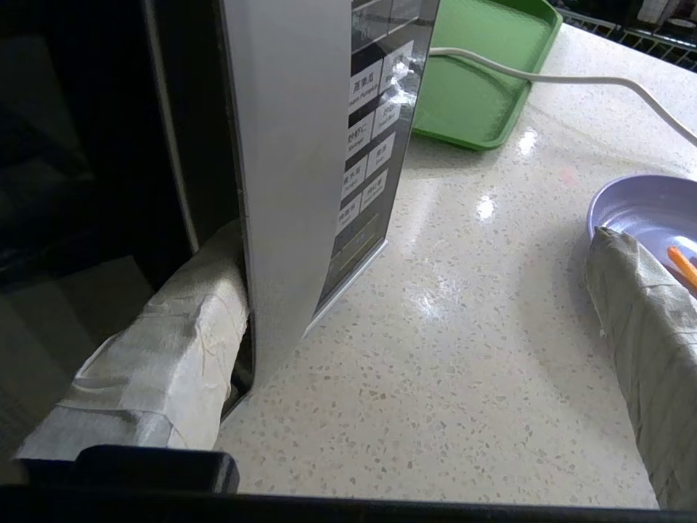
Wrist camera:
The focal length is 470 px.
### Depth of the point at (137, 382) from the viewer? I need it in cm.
7.8

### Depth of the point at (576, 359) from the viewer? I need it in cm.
26.6

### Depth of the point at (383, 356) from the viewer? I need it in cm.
25.2

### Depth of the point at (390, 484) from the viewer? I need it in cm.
21.0

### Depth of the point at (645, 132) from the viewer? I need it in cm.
44.3

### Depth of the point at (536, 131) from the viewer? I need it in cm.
41.8

